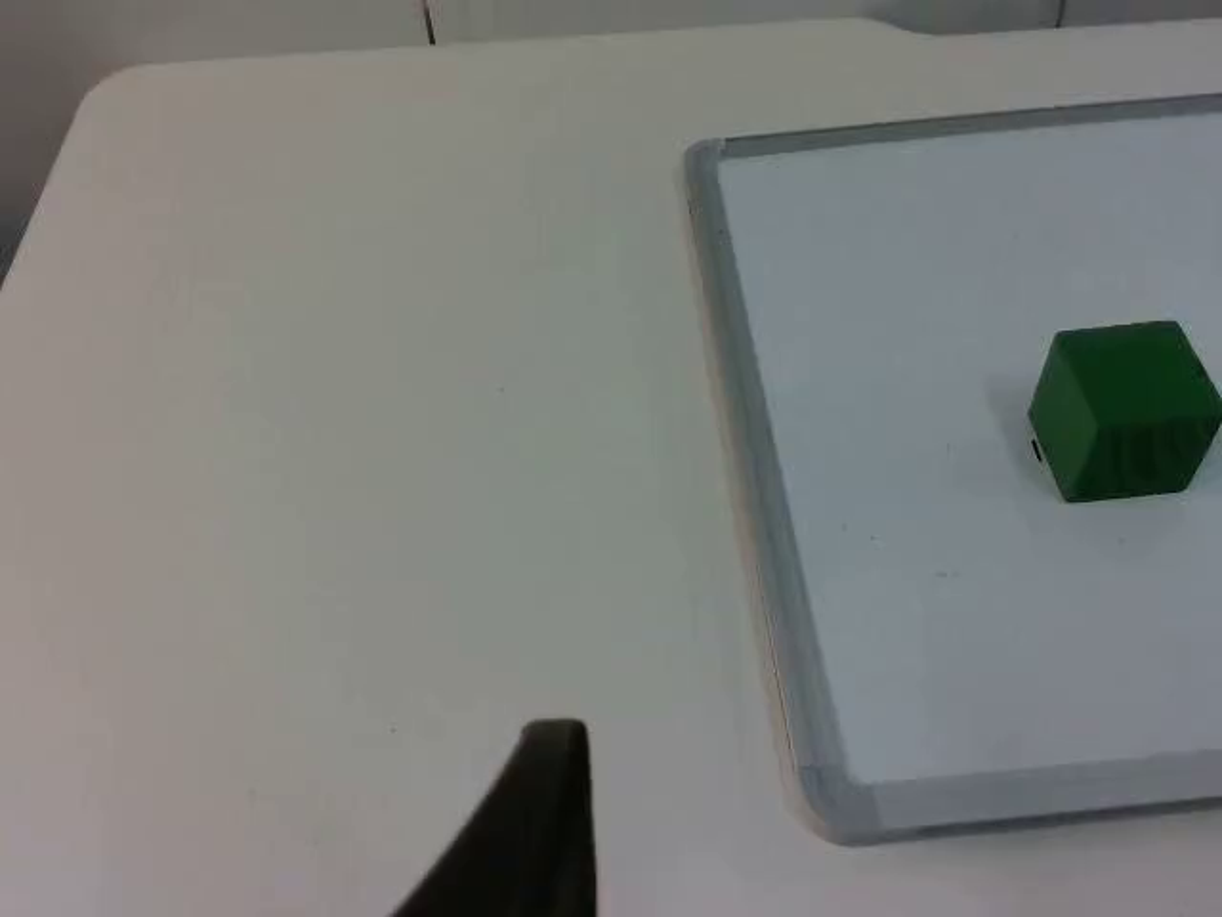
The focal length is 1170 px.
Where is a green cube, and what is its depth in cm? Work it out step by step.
Location: (1127, 409)
Edges: (1116, 325), (1134, 496)
Span in the image = sqrt((1134 - 1116)^2 + (496 - 325)^2) = 172 px
True span: about 6.7 cm
Depth = focal length * true span / span in the image = 1170 * 6.7 / 172 = 45.6 cm
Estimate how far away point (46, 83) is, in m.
0.737
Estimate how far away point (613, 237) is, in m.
0.600
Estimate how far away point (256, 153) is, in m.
0.664
